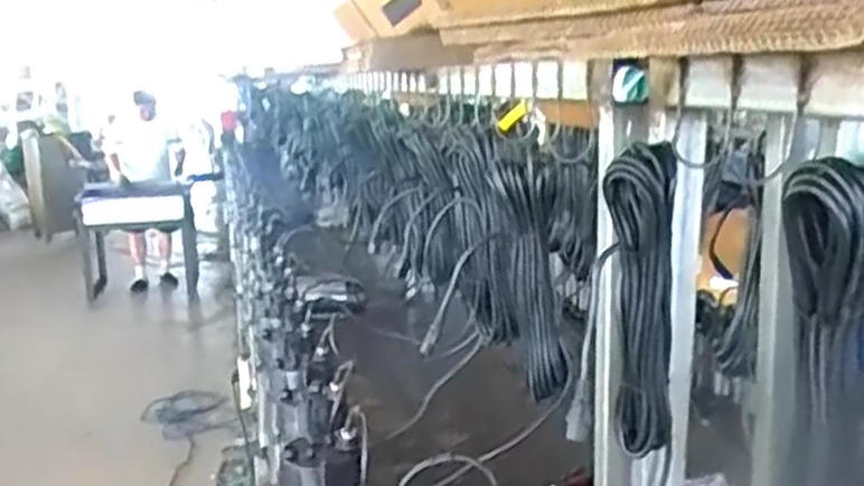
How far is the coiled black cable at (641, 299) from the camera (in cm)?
95.9
